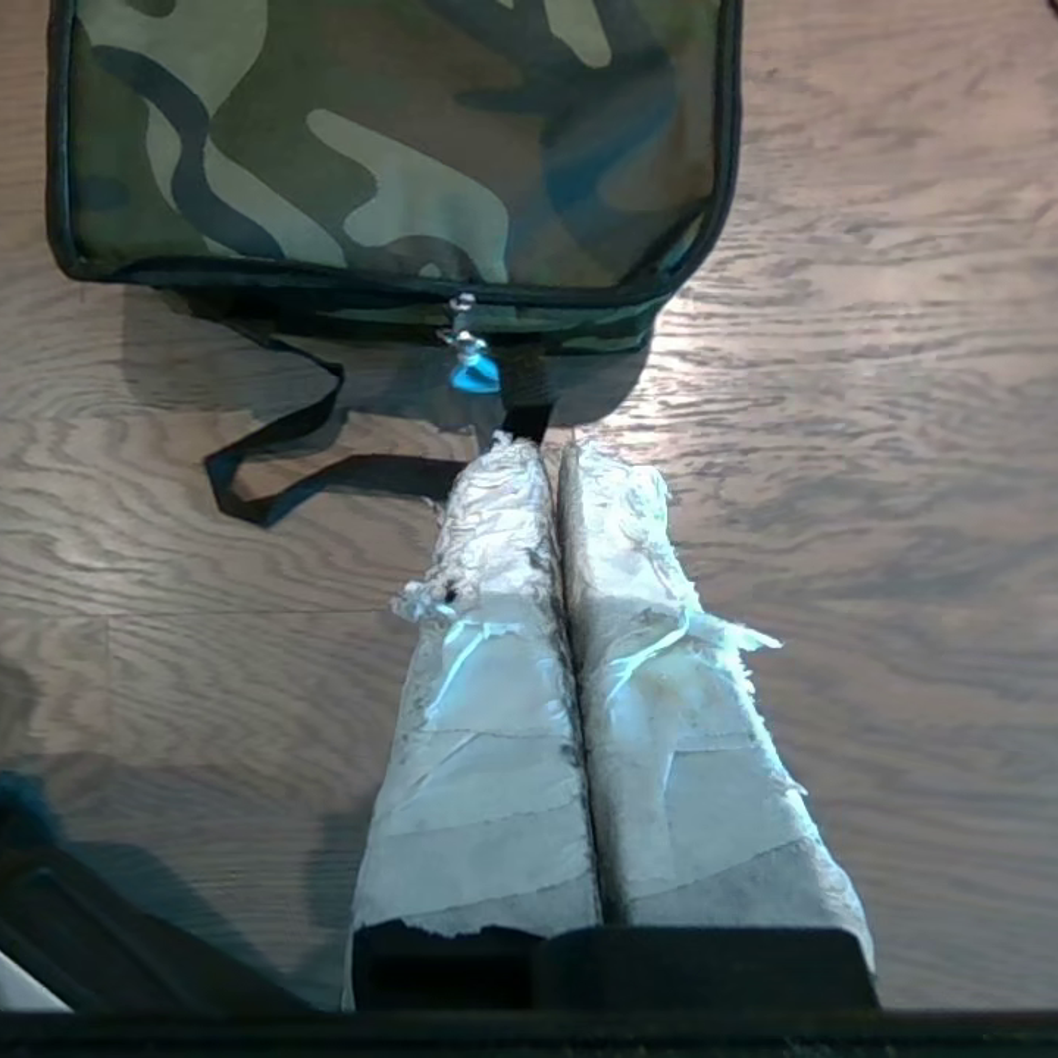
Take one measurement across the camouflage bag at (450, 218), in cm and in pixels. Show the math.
Actual size ≈ 30.6 cm
Endpoints: (49, 218), (725, 218)
Size in the image = 725 − 49 = 676 px
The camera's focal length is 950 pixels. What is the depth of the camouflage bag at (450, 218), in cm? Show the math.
Depth = focal length × actual size / size in the image = 950 × 30.6 / 676 = 43.0 cm
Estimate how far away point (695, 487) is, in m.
0.583
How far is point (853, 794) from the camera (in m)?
0.576
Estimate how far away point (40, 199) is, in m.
0.615
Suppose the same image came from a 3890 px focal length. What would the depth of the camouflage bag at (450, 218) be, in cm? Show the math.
Depth = focal length × actual size / size in the image = 3890 × 30.6 / 676 = 176.1 cm
